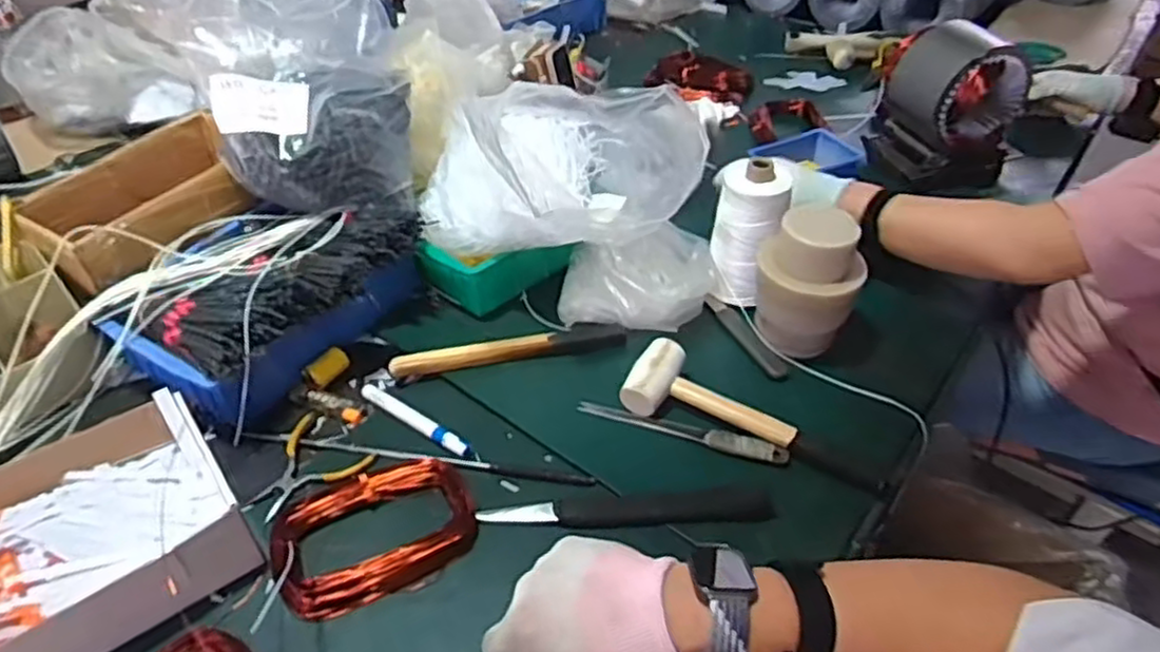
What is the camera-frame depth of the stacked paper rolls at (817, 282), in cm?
80.8
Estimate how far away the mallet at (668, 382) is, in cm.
74.8
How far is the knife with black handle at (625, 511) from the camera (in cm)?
68.6
